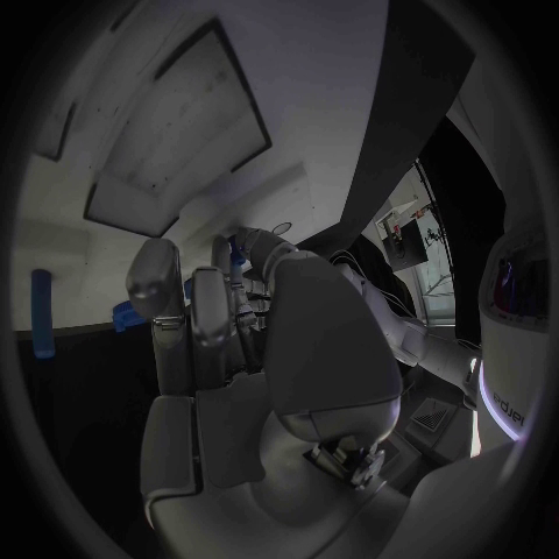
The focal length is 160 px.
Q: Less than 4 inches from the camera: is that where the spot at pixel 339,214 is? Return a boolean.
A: False
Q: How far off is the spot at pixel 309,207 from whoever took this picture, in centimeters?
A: The distance from the camera to the spot at pixel 309,207 is 14.2 centimeters.
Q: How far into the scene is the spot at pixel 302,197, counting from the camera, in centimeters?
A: The depth of the spot at pixel 302,197 is 12.0 centimeters.
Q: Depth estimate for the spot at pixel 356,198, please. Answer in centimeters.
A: Measured from the camera, the spot at pixel 356,198 is 18.0 centimeters away.
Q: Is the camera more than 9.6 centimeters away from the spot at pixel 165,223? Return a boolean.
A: False
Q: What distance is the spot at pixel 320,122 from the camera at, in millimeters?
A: In camera coordinates, the spot at pixel 320,122 has a depth of 66 millimeters.
